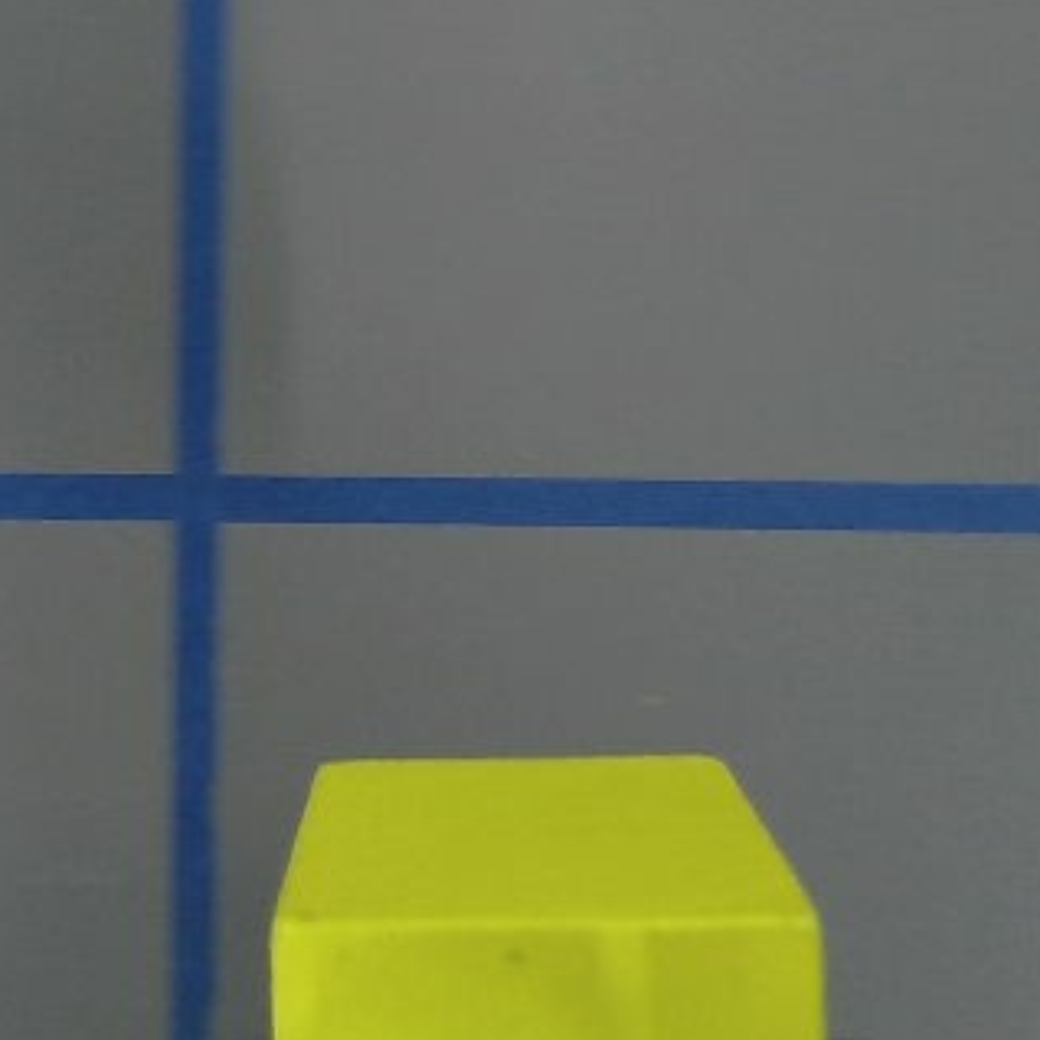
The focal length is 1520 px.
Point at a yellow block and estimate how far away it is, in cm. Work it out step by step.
Pixel: (488, 917)
Opposite edges: (276, 917), (815, 917)
Span in pixels = 815 − 276 = 539 px
Actual span ≈ 4.8 cm
Depth = focal length × actual span ÷ span in pixels = 1520 × 4.8 ÷ 539 = 13.5 cm
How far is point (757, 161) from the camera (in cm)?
30.5
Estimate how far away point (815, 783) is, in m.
0.310
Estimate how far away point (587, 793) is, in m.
0.162
